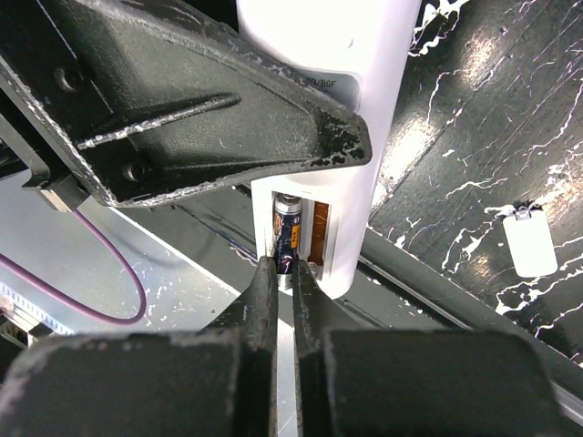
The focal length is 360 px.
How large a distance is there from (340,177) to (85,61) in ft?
0.257

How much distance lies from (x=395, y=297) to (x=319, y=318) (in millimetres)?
269

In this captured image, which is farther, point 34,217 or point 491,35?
point 34,217

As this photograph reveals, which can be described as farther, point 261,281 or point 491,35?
point 491,35

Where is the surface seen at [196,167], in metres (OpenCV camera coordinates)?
(-0.030, -0.017, 0.110)

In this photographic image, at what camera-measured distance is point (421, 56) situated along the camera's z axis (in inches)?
9.36

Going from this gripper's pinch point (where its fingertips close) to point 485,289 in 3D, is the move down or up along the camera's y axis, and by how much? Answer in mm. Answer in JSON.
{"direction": "down", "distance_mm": 39}

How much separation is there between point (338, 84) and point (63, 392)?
0.081m

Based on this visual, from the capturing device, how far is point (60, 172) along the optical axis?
11.0 centimetres

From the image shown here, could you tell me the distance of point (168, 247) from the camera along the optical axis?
0.419m

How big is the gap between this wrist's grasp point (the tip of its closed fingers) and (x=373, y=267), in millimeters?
209

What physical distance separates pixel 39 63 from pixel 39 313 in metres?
0.707

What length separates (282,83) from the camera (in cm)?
8.3

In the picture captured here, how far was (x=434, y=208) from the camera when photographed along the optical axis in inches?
11.24

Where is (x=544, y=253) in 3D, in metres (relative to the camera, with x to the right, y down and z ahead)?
(0.189, 0.024, 0.268)

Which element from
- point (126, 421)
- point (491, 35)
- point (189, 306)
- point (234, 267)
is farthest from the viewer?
point (189, 306)

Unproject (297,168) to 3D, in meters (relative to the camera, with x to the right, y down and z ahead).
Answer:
(0.001, -0.015, 0.098)

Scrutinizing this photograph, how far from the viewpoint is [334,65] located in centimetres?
8.5

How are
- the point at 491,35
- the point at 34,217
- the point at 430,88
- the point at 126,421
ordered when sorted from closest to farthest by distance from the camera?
the point at 126,421
the point at 491,35
the point at 430,88
the point at 34,217

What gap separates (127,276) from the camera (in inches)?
18.72

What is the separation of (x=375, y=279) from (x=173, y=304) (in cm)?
27.7

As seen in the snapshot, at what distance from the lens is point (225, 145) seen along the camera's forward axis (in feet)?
0.334

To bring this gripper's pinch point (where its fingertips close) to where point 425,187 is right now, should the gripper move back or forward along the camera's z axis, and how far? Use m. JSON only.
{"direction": "forward", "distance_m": 0.130}

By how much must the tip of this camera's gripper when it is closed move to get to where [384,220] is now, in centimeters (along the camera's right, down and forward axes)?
(7.9, -2.1, 15.7)

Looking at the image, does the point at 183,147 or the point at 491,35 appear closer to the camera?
the point at 183,147

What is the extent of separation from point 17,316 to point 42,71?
2.569 ft

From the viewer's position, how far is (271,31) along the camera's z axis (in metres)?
0.083
